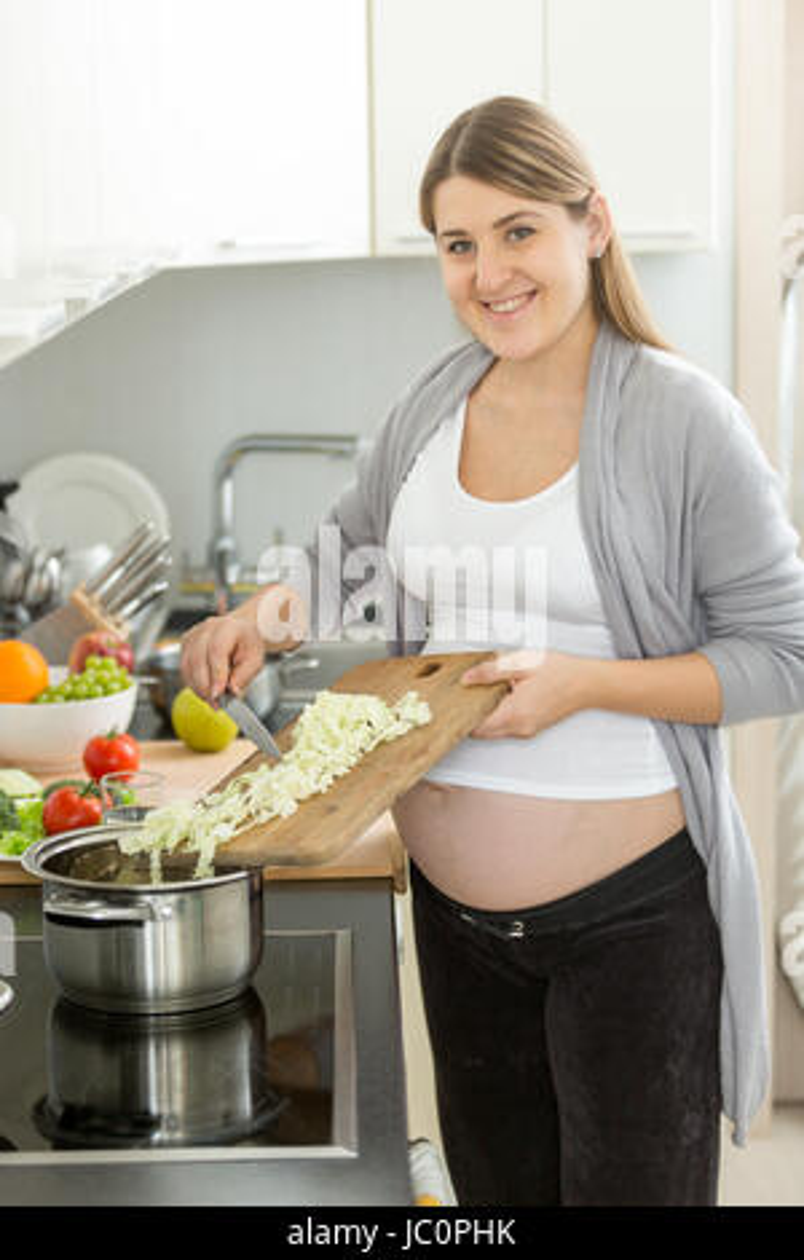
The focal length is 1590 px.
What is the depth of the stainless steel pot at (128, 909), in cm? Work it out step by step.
Edge pixels: (42, 921), (263, 921)
Actual span ≈ 19.0 cm
Span in the image = 263 − 42 = 221 px
Distance = focal length × actual span ÷ span in the image = 1590 × 19.0 ÷ 221 = 136.7 cm
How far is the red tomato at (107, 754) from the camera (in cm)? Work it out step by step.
Edge pixels: (82, 757), (140, 757)
Actual span ≈ 7.8 cm
Span in the image = 140 − 82 = 58 px
Distance = focal length × actual span ÷ span in the image = 1590 × 7.8 ÷ 58 = 213.8 cm
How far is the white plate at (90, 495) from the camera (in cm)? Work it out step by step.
Edge pixels: (10, 509), (166, 505)
Actual span ≈ 34.4 cm
Span in the image = √((166 − 10)² + (509 − 505)²) = 156 px
Distance = focal length × actual span ÷ span in the image = 1590 × 34.4 ÷ 156 = 350.6 cm
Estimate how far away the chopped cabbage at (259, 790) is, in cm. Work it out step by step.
Edge pixels: (149, 871), (413, 691)
Actual span ≈ 28.8 cm
Span in the image = √((413 − 149)² + (871 − 691)²) = 320 px
Distance = focal length × actual span ÷ span in the image = 1590 × 28.8 ÷ 320 = 143.1 cm
